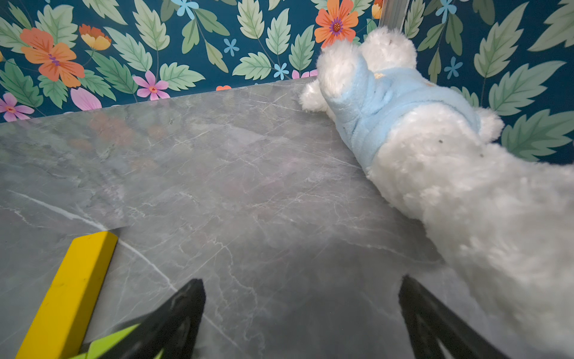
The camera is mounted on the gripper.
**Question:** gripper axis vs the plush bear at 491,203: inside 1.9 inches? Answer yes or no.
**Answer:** no

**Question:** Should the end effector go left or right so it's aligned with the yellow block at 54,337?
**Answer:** left

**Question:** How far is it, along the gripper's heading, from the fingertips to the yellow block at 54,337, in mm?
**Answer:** approximately 14 millimetres

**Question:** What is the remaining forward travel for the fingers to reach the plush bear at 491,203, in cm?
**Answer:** approximately 2.1 centimetres

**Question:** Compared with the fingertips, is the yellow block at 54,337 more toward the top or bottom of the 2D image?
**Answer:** bottom

